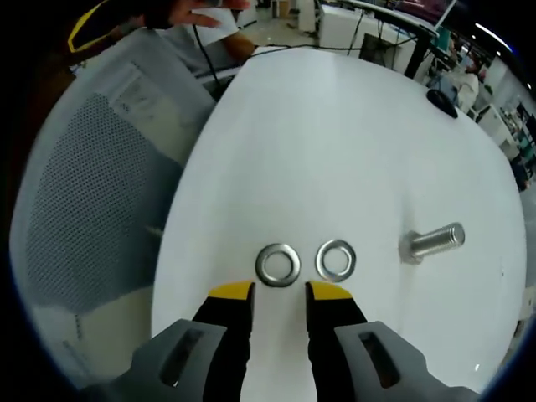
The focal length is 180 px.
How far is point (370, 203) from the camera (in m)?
0.150
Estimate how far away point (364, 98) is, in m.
0.210
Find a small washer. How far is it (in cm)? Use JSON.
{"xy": [270, 280], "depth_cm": 13.0}
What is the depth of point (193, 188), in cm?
16.2
